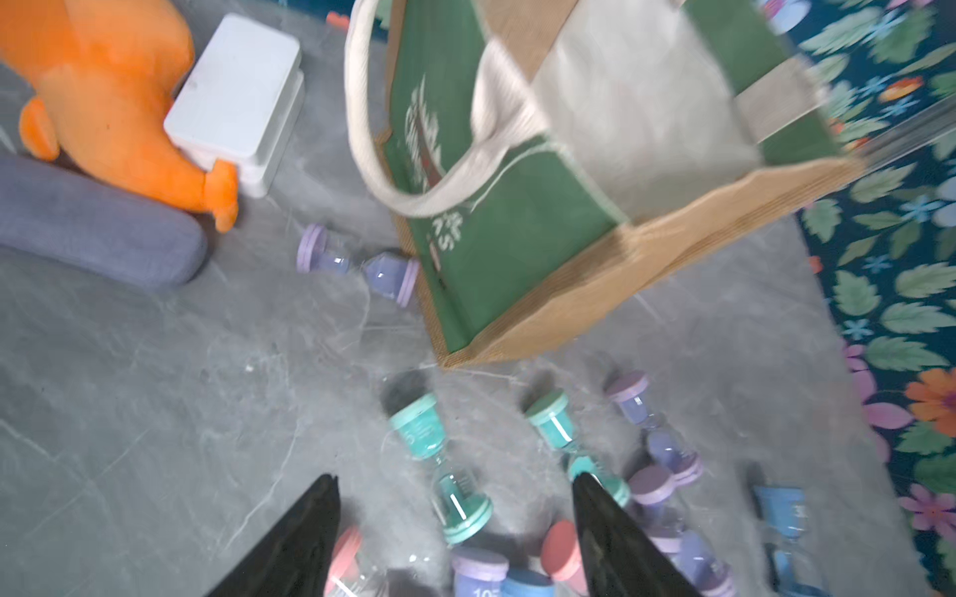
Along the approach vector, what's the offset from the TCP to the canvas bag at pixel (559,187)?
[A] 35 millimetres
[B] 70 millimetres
[B] 70 millimetres

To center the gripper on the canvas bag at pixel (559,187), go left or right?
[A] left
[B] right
[B] right

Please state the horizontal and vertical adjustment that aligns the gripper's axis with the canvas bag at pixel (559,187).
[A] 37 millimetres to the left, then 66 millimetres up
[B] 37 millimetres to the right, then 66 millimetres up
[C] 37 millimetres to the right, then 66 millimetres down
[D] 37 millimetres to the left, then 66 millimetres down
[B] 37 millimetres to the right, then 66 millimetres up

